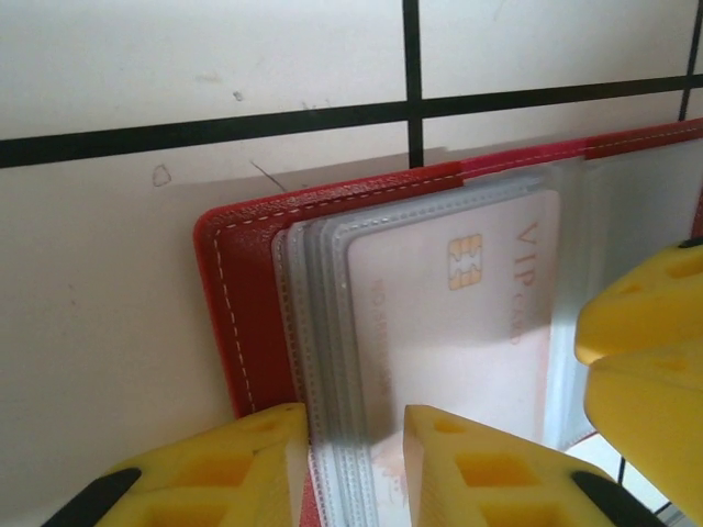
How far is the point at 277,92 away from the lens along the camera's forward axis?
0.078 metres

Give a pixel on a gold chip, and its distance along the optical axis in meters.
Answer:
(465, 262), 0.094 meters

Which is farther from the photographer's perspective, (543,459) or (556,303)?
(556,303)

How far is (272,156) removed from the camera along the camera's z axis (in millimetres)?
81

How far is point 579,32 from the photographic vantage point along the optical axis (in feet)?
0.347

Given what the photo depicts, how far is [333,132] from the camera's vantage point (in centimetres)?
8.5

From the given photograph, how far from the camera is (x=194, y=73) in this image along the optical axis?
71 millimetres

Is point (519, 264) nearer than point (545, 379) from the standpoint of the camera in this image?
Yes

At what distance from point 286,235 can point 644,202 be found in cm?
11.1

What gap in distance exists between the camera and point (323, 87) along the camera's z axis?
81mm

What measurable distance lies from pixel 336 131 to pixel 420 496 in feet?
0.225

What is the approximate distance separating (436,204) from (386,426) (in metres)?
0.050

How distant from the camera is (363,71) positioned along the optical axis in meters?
0.084

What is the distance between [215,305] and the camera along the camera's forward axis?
3.13 inches

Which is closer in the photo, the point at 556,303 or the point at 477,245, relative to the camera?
the point at 477,245

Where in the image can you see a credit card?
(439, 331)

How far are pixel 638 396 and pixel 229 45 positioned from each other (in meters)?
0.095

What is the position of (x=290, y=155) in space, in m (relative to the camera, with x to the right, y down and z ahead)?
(-0.011, -0.021, 0.082)

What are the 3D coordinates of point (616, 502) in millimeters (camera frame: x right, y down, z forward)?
(35, 31, 56)
